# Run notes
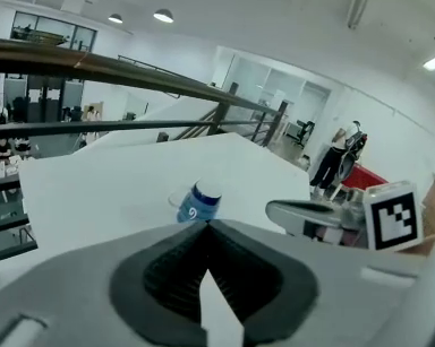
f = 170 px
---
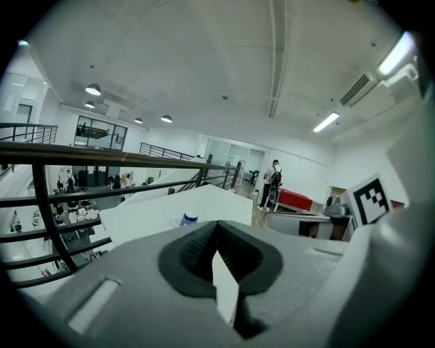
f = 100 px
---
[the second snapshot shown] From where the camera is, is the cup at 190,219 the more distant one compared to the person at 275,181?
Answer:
No
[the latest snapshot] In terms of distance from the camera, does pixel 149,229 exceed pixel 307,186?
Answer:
No
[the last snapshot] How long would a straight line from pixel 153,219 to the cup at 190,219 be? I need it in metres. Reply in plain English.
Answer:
Best guess: 0.199 metres.
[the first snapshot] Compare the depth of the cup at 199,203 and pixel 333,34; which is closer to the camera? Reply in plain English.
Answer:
The cup at 199,203, by the look of it.
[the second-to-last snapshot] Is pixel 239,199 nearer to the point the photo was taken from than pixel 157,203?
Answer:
No
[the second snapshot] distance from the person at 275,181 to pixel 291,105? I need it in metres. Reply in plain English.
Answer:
~2.701 metres
